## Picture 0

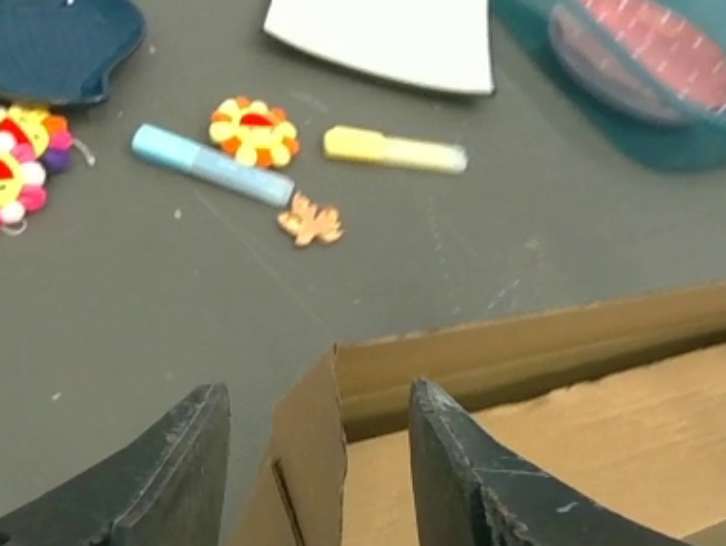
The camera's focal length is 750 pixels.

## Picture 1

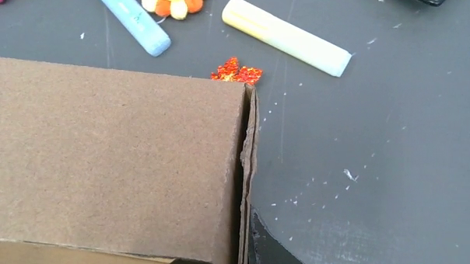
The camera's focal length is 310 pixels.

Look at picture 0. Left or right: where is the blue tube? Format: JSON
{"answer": "left"}
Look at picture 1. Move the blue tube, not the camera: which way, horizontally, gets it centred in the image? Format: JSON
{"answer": "right"}
